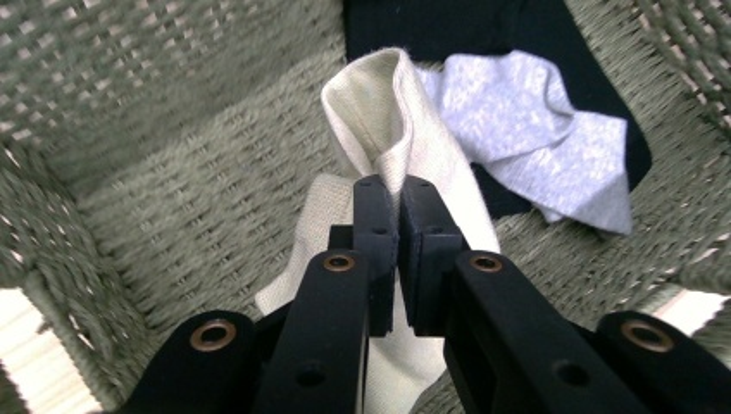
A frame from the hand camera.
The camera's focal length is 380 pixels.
<question>Okay, how far behind the point at <452, 304> does the black cloth located at <481, 26> sit? A rough figure will do. Don't use digits.</question>
<answer>Sixteen centimetres</answer>
<question>hey which is further back, the point at <637, 173> or the point at <373, 247></question>
<answer>The point at <637, 173></answer>
<question>Less than 10 centimetres from the camera: is that where the grey cloth located at <533, 121> is?</question>
<answer>No</answer>
<question>the depth at the basket floor located at <199, 214>? A rough figure will do. Don't use digits.</question>
<answer>Twenty-two centimetres</answer>
